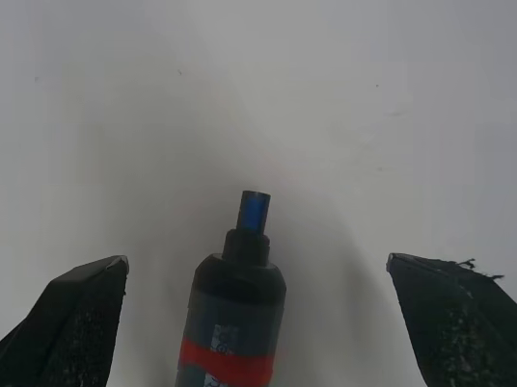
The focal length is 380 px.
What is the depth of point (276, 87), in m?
0.142
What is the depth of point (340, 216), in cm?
14.0
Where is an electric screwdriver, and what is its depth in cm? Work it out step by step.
Location: (228, 366)
Edge pixels: (186, 324), (278, 334)
Apparent size = √((278 - 186)² + (334 - 324)²) = 93 px
Actual size ≈ 3.1 cm
Depth = focal length · actual size / apparent size = 380 · 3.1 / 93 = 12.7 cm
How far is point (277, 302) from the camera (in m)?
0.122
